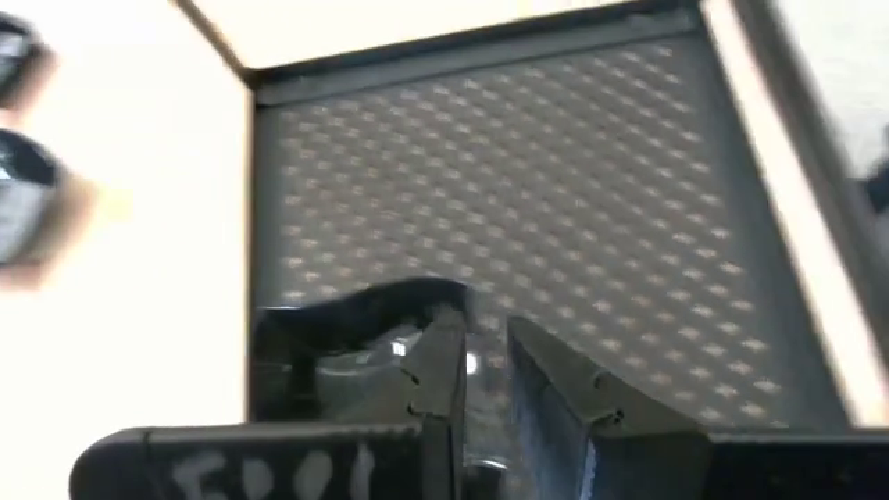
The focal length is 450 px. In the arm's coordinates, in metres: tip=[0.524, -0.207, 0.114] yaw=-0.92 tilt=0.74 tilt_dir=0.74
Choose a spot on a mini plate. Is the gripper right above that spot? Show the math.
Mini plate: pixel (354, 340)
Going straight down, the gripper lands at: (491, 376)
Gap right in the picture ≈ -0.058 m
Gap up in the picture ≈ 0.016 m
Picture right, in the arm's axes = (cos(yaw), sin(yaw)) = (cos(-0.92), sin(-0.92)) = (0.606, -0.796)
Picture up, in the arm's axes = (-sin(yaw), cos(yaw)) = (0.796, 0.606)
Move = gap right × picture right + gap up × picture up = -0.058 × (0.606, -0.796) + 0.016 × (0.796, 0.606) = (-0.022, 0.056) m
Target = tip + move = (0.524, -0.207) + (-0.022, 0.056) = (0.502, -0.151) m
Distance to move = √((-0.022)² + 0.056²) = 0.060 m
Lined up (within 0.02 m)? 0.060 ≥ 0.02, so no
